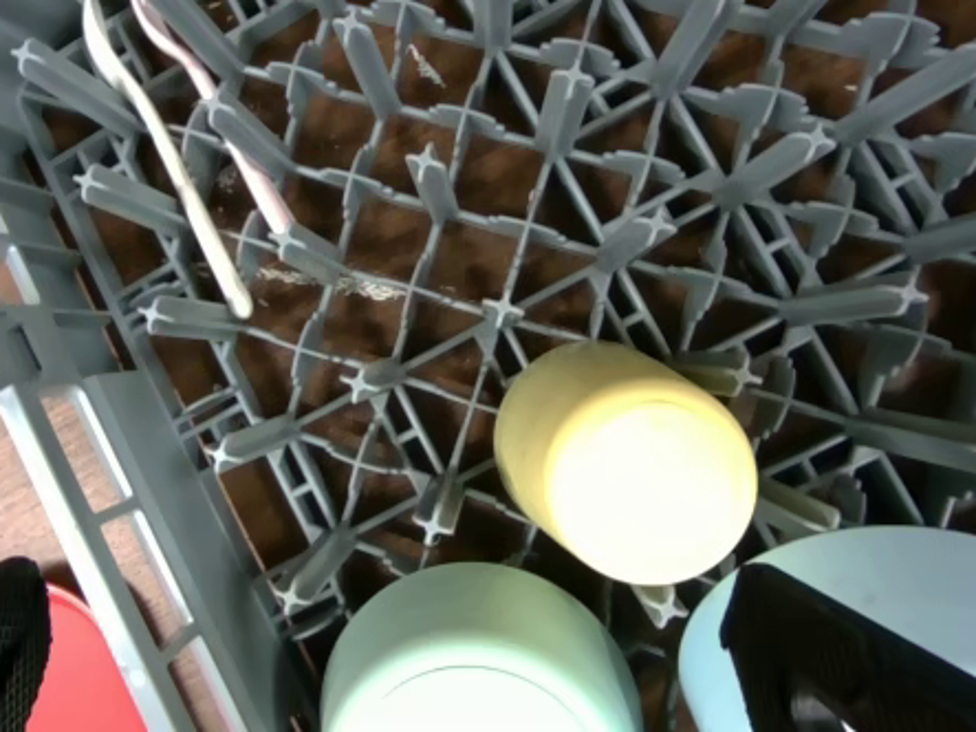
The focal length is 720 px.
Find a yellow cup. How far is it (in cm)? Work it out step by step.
Location: (626, 457)
Opposite edges: (562, 547), (687, 379)
Apparent span = sqrt((687 - 562)**2 + (547 - 379)**2) = 209 px
True span ~ 5.8 cm
Distance = focal length * true span / apparent span = 720 * 5.8 / 209 = 20.0 cm
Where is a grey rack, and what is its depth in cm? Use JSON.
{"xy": [23, 314], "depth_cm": 26.6}
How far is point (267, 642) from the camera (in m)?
0.306
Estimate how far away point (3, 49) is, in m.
0.312
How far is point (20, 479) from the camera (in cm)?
35.2
